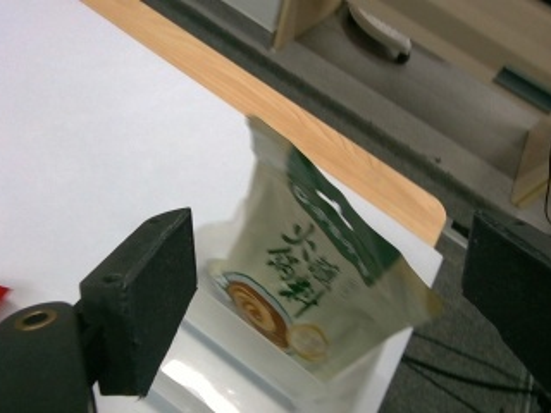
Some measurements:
The straight-line distance between the surface at (26, 260) and the green-and-white pouch at (312, 258) is 21.4 centimetres.
A straight line from the surface at (441, 365) to the surface at (446, 365) would be 1.6 centimetres long.
The green-and-white pouch at (312, 258) has a depth from the camera of 22.5 centimetres.
The depth at the surface at (328, 365) is 23.7 centimetres.
